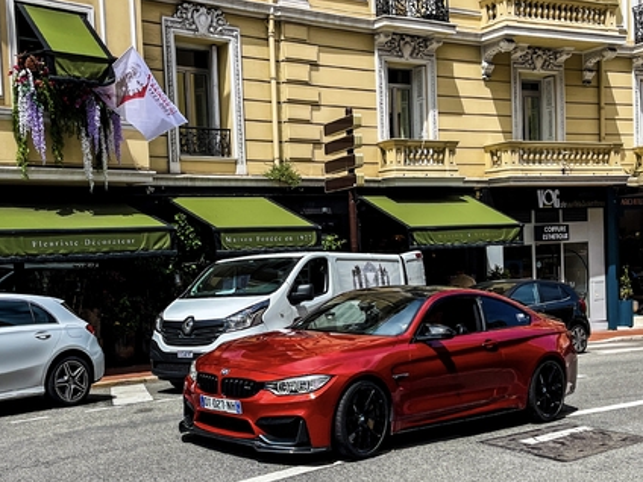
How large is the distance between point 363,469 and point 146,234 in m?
8.55

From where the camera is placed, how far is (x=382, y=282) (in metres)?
12.8

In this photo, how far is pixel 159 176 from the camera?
634 inches

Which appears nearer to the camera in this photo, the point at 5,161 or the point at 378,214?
the point at 5,161

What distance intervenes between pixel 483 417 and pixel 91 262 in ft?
30.1

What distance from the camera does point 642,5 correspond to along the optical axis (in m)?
24.2

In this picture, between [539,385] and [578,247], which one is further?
[578,247]

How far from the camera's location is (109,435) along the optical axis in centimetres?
835

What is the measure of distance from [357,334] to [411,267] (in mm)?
5848

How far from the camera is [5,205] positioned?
1359 cm

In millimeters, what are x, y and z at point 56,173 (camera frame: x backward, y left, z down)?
(-13950, 4623, -1182)

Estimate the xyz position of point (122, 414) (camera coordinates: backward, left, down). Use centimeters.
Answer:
(-974, 242, 211)

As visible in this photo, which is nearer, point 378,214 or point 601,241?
point 378,214

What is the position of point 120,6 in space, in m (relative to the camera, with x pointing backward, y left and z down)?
(-15.16, 3.79, -4.42)

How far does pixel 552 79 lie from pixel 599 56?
4.57 ft

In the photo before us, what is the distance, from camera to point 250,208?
16.9 metres

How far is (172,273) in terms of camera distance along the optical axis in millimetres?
15858

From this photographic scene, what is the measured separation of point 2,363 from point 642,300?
2094cm

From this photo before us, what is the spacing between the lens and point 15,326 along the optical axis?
999 cm

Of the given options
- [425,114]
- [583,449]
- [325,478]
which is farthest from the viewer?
[425,114]

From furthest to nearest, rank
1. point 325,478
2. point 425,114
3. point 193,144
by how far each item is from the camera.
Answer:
point 425,114 > point 193,144 > point 325,478

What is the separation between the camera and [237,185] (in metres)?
17.3

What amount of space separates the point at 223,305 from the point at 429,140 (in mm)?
10832
